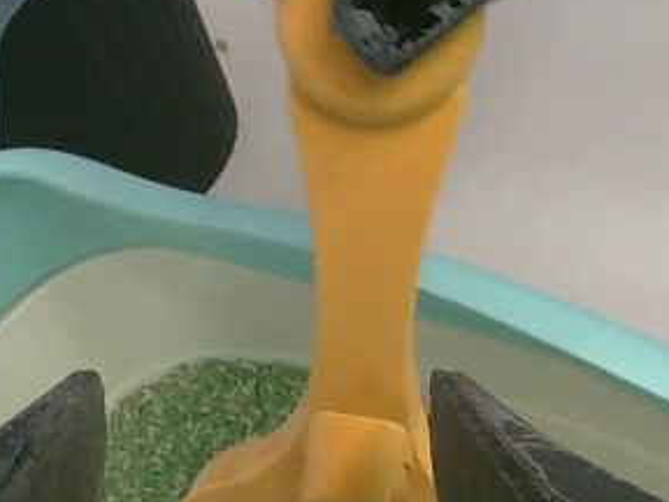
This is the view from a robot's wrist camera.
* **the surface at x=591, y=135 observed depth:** 50.6 cm
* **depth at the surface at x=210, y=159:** 56.7 cm
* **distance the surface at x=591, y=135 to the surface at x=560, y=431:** 25.5 cm
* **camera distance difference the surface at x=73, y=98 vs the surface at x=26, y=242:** 9.2 cm
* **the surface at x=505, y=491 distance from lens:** 10.3 cm
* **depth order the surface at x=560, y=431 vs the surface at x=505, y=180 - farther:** the surface at x=505, y=180
